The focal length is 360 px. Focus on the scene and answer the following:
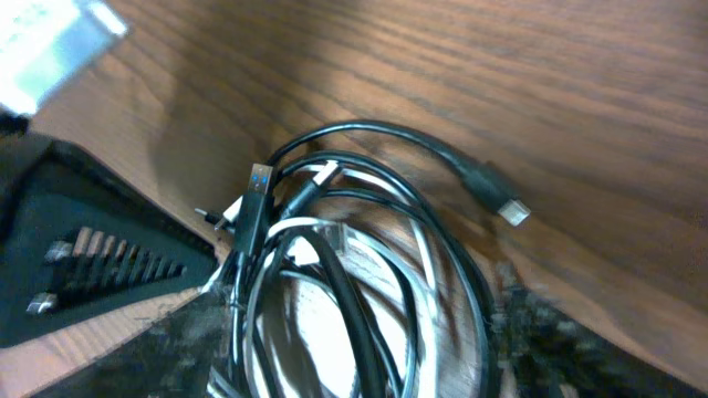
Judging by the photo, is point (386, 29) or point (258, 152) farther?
point (258, 152)

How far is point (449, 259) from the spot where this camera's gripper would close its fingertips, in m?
0.069

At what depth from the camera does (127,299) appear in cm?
14.8

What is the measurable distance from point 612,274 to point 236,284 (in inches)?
5.93

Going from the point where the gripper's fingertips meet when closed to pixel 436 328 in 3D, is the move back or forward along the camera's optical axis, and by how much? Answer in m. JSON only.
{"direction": "forward", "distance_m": 0.055}

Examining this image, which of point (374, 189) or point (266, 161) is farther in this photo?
point (266, 161)

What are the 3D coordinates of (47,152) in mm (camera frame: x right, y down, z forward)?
(-115, -17, 134)

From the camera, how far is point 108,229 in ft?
0.440

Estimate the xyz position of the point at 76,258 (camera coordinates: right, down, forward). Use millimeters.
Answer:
(-100, 22, 130)

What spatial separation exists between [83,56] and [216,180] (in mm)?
104

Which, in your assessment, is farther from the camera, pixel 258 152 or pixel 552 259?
pixel 258 152

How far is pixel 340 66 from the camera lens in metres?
0.182

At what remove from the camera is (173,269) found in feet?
0.521

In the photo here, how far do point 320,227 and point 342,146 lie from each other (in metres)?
0.041

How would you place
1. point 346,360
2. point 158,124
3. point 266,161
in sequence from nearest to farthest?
point 346,360, point 266,161, point 158,124

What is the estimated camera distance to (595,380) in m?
0.059

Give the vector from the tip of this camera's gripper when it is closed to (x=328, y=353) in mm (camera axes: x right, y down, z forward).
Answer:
(-10, 38, 72)

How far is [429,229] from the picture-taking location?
0.152 m

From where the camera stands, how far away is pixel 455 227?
0.151 m

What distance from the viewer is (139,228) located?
142mm

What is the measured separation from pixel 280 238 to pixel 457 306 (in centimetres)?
8.4

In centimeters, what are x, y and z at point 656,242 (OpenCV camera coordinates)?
(10.7, 1.6, 12.4)

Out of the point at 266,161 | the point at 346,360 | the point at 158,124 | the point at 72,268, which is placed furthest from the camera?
the point at 158,124

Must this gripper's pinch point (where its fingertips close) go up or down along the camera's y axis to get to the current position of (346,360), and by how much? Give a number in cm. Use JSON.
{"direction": "down", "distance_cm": 4.0}

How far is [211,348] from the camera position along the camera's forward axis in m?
0.091

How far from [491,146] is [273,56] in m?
0.127

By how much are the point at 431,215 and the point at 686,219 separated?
0.282 ft
